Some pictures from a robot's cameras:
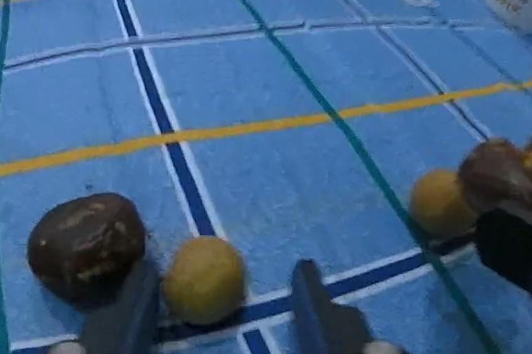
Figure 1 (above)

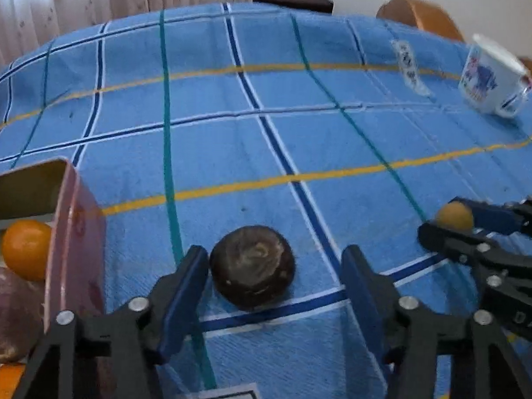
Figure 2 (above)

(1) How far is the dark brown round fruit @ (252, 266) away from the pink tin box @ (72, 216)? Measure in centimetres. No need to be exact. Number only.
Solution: 9
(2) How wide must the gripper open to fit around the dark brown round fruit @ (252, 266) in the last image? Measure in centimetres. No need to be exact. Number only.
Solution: 4
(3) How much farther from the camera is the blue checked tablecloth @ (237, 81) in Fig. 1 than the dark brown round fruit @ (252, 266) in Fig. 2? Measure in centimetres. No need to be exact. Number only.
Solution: 10
